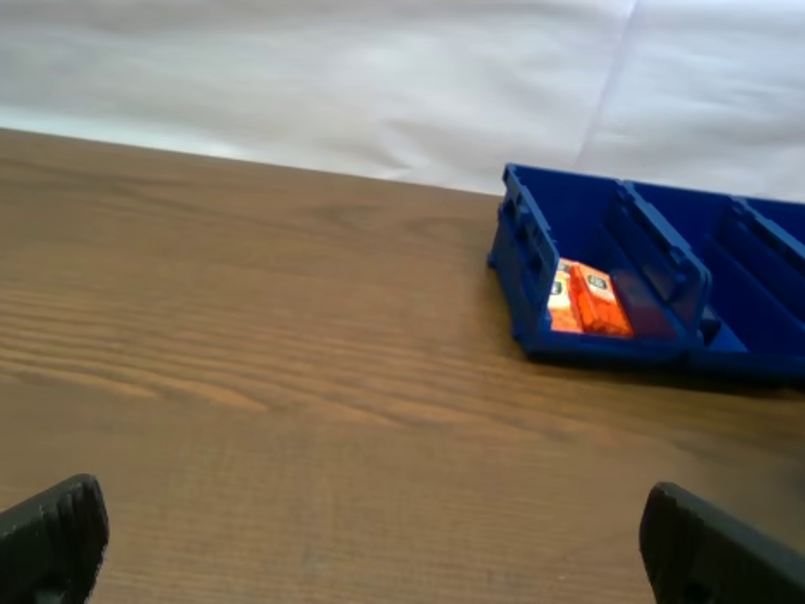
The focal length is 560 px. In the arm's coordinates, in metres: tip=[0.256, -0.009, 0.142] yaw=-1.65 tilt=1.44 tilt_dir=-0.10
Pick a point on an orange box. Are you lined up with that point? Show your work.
Orange box: pixel (601, 314)
Where the gripper would land if lowered straight down: below the picture
Offset right in the picture ≈ 0.170 m
Offset up in the picture ≈ 0.269 m
Picture right, in the arm's axes = (cos(yaw), sin(yaw)) = (cos(-1.65), sin(-1.65)) = (-0.079, -0.997)
Picture up, in the arm's axes = (-sin(yaw), cos(yaw)) = (0.997, -0.079)
Move = offset right × picture right + offset up × picture up = 0.170 × (-0.079, -0.997) + 0.269 × (0.997, -0.079) = (0.255, -0.191) m
New position = tip + move = (0.256, -0.009) + (0.255, -0.191) = (0.511, -0.200) m
Length of the move = √(0.255² + (-0.191)²) = 0.319 m
Lined up (within 0.02 m)? 0.319 ≥ 0.02, so no
